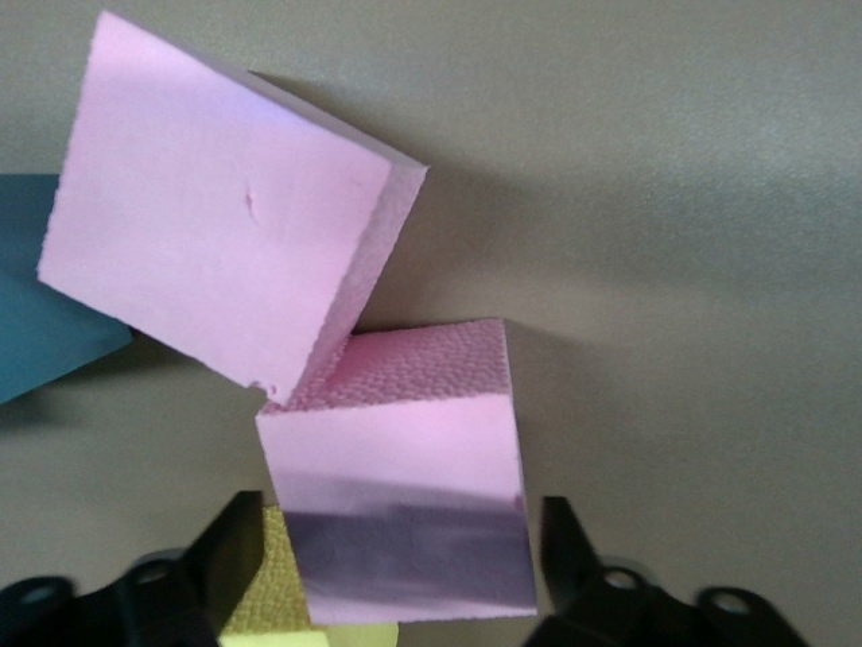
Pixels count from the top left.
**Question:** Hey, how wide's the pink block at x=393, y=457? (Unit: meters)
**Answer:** 0.06

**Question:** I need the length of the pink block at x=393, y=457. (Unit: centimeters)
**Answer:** 8

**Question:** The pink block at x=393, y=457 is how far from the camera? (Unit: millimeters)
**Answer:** 121

